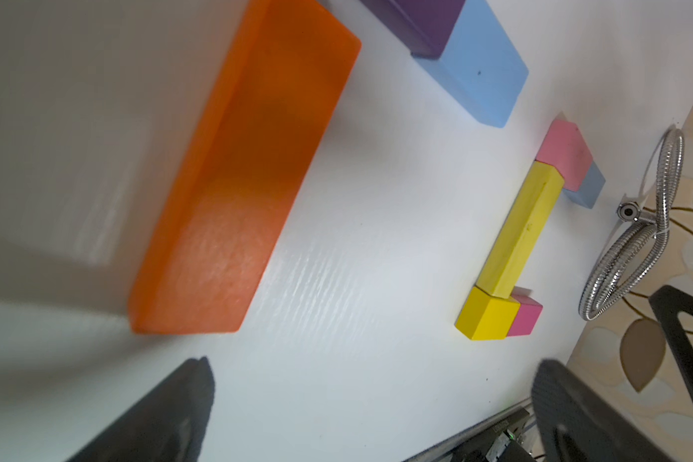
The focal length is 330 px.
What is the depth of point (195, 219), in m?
0.08
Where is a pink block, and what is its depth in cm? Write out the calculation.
Location: (525, 321)
Endpoints: (523, 335), (527, 296)
Size in pixels = sqrt((527 - 523)^2 + (335 - 296)^2) = 39 px
Physical size: about 3.4 cm
Distance = focal length * physical size / size in pixels = 330 * 3.4 / 39 = 28.8 cm
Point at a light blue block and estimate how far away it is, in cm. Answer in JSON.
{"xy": [584, 196], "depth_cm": 27.2}
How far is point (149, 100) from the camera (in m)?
0.08
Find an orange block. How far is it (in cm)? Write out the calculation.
Location: (293, 53)
Endpoints: (171, 333), (315, 0)
Size in pixels = sqrt((315 - 171)^2 + (333 - 0)^2) = 363 px
Physical size: about 8.9 cm
Distance = focal length * physical size / size in pixels = 330 * 8.9 / 363 = 8.1 cm
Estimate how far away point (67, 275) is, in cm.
8.0
